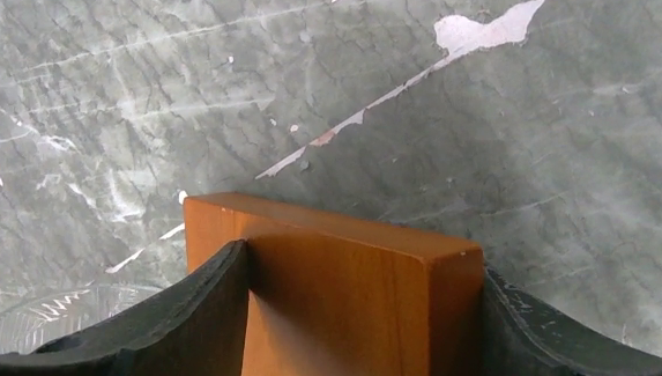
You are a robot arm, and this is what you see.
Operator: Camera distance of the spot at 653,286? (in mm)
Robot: approximately 132 mm
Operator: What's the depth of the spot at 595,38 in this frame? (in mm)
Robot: approximately 131 mm
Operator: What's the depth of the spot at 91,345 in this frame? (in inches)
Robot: approximately 3.0 in
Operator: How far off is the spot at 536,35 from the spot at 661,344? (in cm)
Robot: approximately 9.5 cm
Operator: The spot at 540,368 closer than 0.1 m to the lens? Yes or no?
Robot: yes
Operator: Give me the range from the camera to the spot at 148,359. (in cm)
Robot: approximately 7.3 cm
